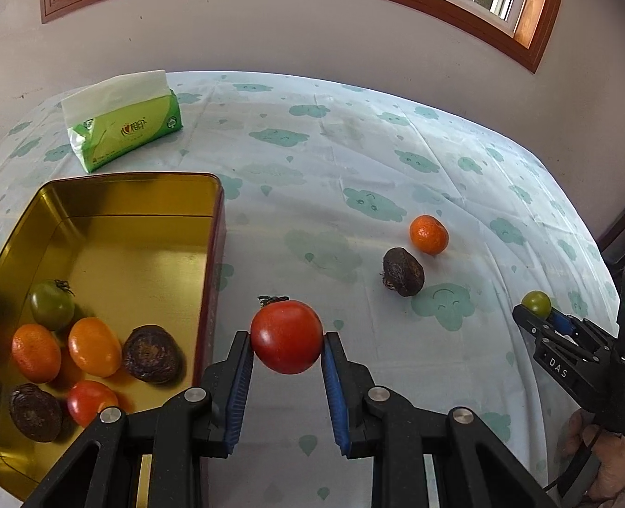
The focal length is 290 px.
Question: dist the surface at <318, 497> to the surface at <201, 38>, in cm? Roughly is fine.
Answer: Around 88 centimetres

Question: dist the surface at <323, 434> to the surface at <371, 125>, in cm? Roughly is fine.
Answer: Around 41 centimetres

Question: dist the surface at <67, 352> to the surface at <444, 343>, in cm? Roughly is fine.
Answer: Around 29 centimetres

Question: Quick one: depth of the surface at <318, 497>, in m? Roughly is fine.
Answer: Around 0.12 metres

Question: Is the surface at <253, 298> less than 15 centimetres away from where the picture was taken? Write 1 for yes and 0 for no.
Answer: 0

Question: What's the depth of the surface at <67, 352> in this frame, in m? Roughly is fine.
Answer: Around 0.14 metres

